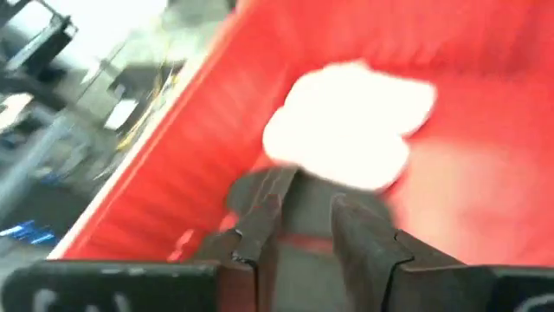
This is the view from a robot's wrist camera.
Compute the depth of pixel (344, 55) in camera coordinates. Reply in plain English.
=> Its depth is about 51 cm.
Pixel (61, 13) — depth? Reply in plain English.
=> 240 cm from the camera.
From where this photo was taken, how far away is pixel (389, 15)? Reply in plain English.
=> I'd say 41 cm.
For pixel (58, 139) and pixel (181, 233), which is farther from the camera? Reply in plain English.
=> Pixel (58, 139) is the farther one.
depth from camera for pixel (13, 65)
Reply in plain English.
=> I'd estimate 230 cm.
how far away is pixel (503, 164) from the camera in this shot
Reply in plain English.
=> Approximately 35 cm.
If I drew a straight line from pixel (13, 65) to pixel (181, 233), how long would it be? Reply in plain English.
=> I'd say 294 cm.
